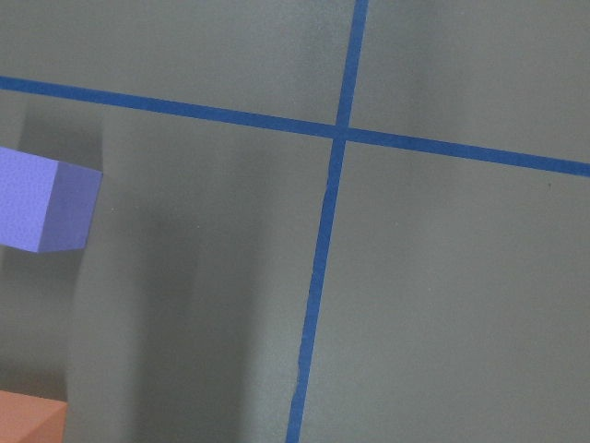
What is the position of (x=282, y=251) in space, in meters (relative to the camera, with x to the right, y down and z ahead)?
(-0.010, 0.024, 0.329)

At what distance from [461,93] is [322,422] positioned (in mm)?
275

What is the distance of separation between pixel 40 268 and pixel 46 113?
0.397ft

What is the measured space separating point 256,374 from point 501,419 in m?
0.192

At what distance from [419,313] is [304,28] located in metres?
0.238

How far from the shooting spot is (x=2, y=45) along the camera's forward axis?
332mm

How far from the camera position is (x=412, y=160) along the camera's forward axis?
0.328 metres

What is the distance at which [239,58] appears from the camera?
330mm

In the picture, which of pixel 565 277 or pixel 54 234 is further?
pixel 565 277

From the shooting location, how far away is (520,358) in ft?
1.073

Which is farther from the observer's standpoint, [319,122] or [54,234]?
[319,122]

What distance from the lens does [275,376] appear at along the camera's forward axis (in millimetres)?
328

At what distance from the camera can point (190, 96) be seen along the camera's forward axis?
1.083 ft

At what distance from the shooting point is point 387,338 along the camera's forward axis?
32.8 centimetres

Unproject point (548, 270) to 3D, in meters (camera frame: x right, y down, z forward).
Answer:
(0.195, 0.039, 0.327)

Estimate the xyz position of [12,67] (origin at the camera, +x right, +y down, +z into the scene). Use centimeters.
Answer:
(-22.2, -11.9, 33.2)

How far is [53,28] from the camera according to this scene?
0.332 m

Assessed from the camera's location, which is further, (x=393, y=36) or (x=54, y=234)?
(x=393, y=36)

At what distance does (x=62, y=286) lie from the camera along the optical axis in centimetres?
33.1

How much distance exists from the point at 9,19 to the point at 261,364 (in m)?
0.334

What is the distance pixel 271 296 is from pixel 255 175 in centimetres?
9.4
